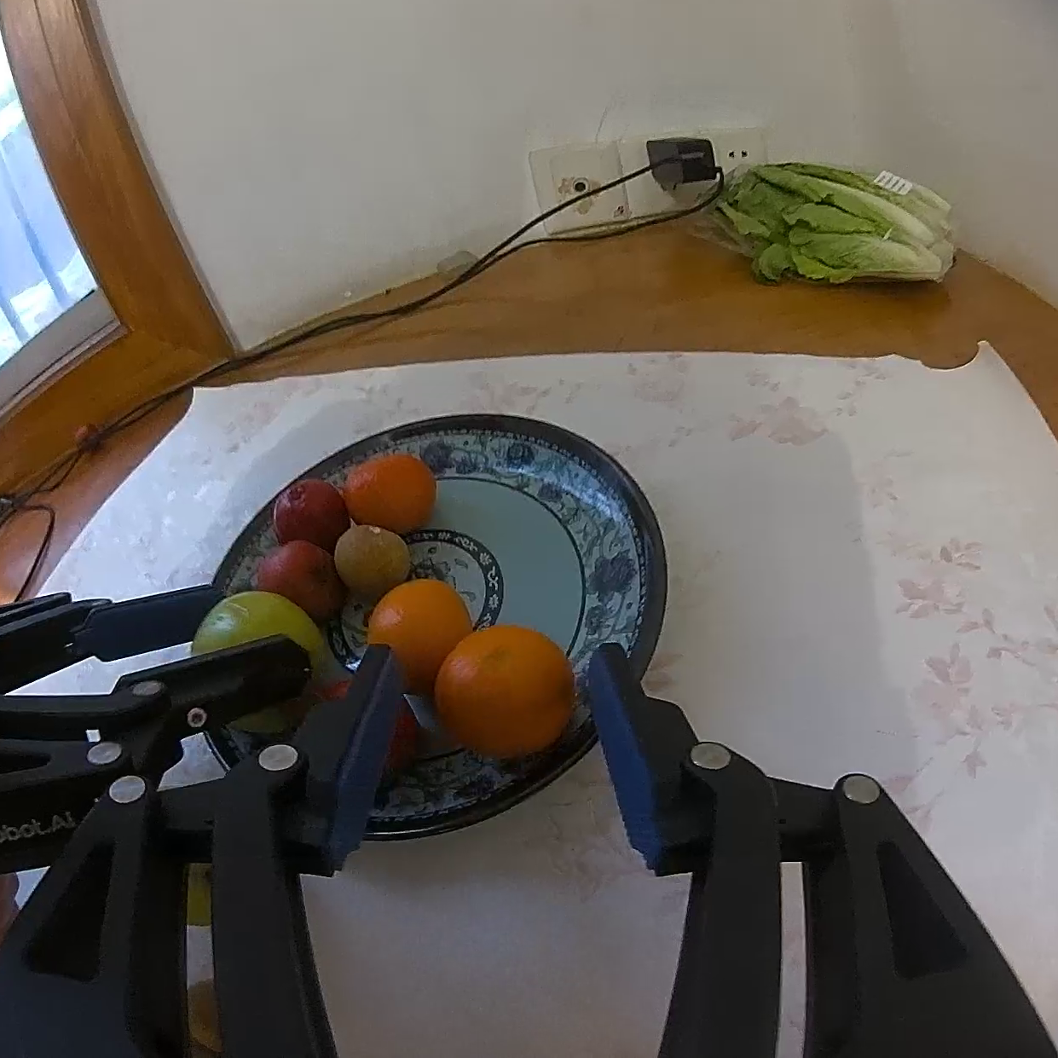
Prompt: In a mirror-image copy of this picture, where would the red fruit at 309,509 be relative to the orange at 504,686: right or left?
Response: right

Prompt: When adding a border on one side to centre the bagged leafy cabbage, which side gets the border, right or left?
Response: right

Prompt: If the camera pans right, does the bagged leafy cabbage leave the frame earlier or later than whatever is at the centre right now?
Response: later

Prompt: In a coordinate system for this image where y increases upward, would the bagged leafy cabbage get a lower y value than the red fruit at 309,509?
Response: no

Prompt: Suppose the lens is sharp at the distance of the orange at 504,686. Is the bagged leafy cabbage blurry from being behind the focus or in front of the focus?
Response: behind the focus

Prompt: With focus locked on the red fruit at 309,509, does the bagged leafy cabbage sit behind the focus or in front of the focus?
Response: behind the focus

